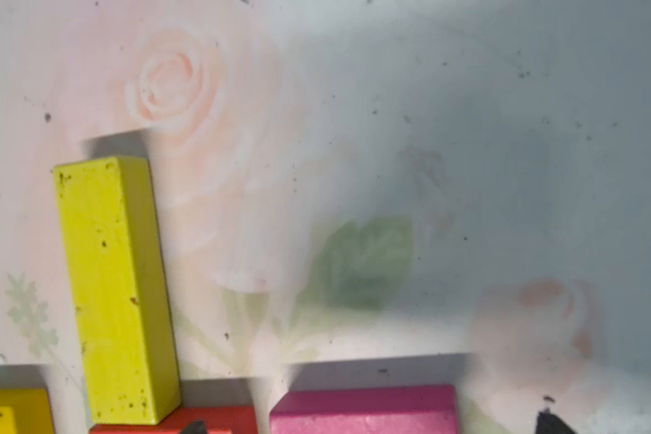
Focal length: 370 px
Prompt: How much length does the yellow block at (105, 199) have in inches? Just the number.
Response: 3.5

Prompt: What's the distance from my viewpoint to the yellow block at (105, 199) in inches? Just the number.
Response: 5.1

